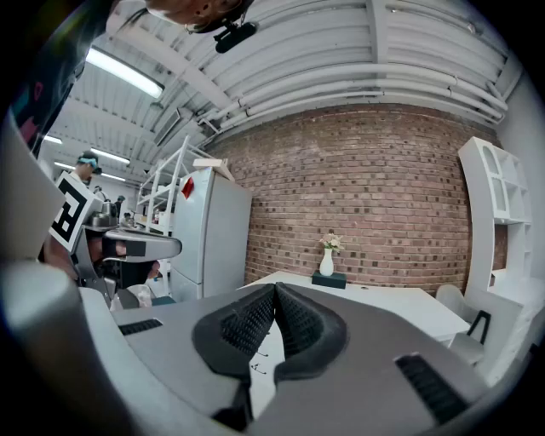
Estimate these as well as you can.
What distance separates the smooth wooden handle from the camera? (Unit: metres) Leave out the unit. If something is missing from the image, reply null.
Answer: null
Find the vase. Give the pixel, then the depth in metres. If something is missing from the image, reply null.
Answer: (327,262), 0.913 m
